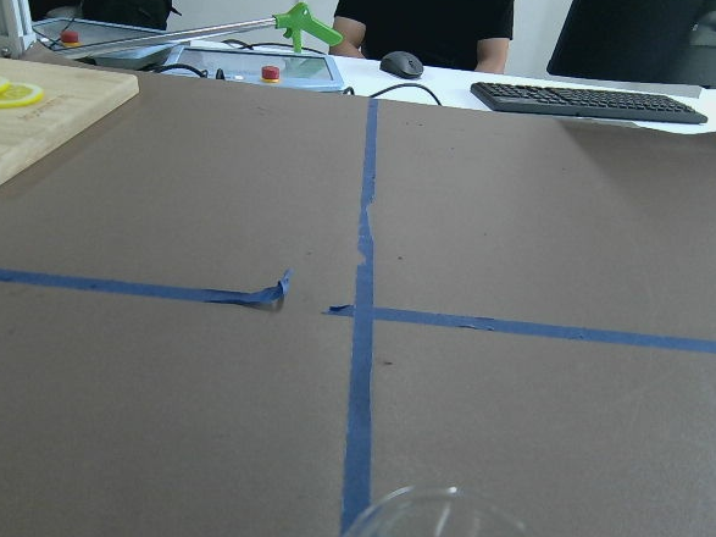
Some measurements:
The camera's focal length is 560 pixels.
> What's the camera depth reading for the point at (314,306)?
(a) 19.5 cm
(b) 29.1 cm
(b) 29.1 cm
> Which is at a greater distance from the camera, the point at (81,286) or the point at (611,264)?
(a) the point at (611,264)
(b) the point at (81,286)
(a) the point at (611,264)
> If you stretched a string from the point at (314,306) straight to the point at (611,264), how long would it be?
(a) 20.3 cm
(b) 13.3 cm
(a) 20.3 cm
> Give the depth of the point at (75,493) relative to the camera.
(a) 5.9 cm
(b) 10.5 cm
(c) 3.3 cm
(d) 18.8 cm
(d) 18.8 cm
> Calculate the distance from the point at (570,33) to the point at (62,309).
(a) 129.4 cm
(b) 61.2 cm
(b) 61.2 cm
> Can you estimate how far the point at (81,286) is from the point at (60,270)?
(a) 0.9 cm
(b) 2.0 cm
(b) 2.0 cm
